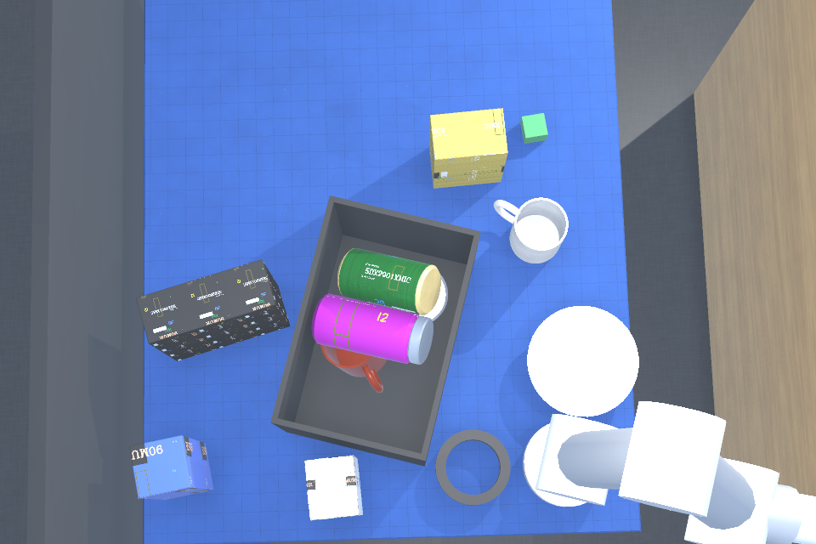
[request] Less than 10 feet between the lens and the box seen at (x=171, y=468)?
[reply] yes
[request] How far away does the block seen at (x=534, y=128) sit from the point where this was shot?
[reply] 6.6 feet
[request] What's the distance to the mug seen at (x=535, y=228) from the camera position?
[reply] 6.6 feet
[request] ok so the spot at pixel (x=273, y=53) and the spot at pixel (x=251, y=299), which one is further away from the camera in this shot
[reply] the spot at pixel (x=273, y=53)
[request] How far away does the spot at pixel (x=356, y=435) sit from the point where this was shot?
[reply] 6.5 feet
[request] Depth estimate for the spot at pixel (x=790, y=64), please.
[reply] 7.2 feet
